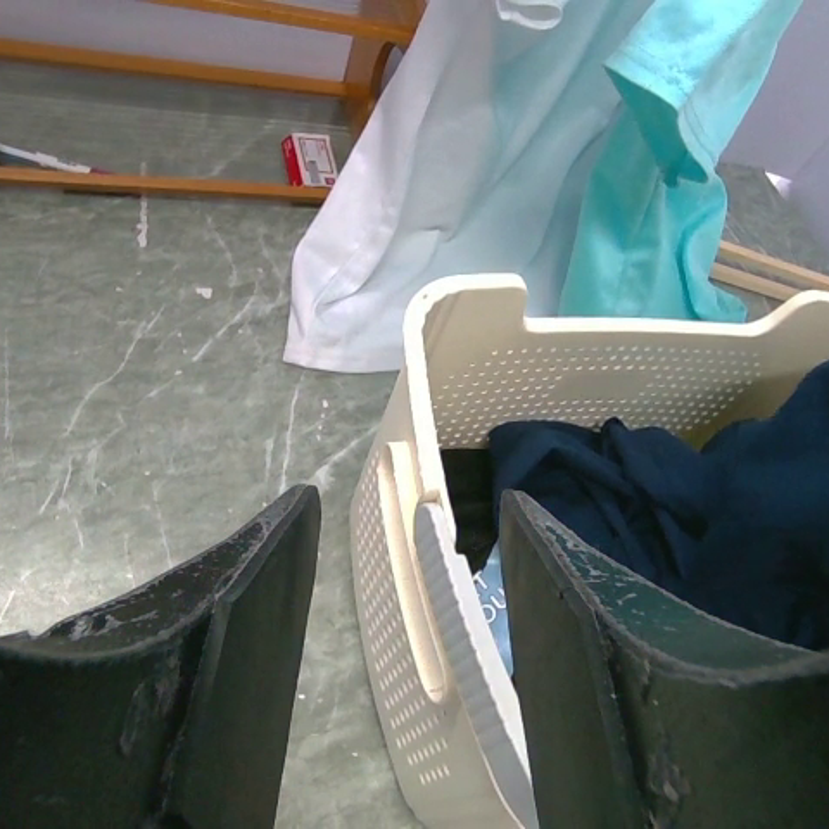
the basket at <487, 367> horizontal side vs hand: Right
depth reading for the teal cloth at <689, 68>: 33 centimetres
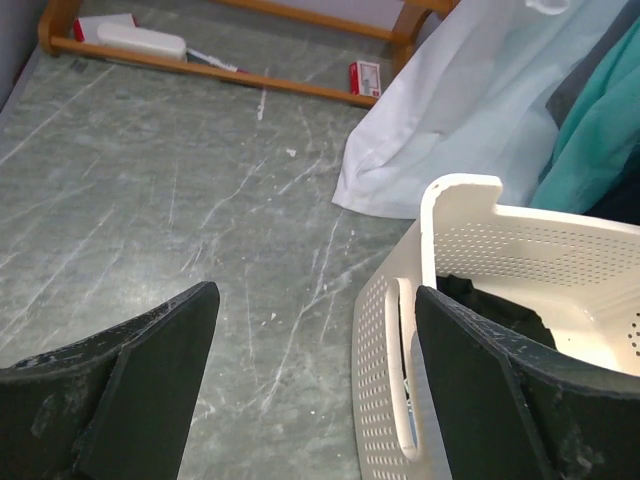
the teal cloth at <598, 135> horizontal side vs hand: Right
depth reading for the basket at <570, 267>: 42 centimetres
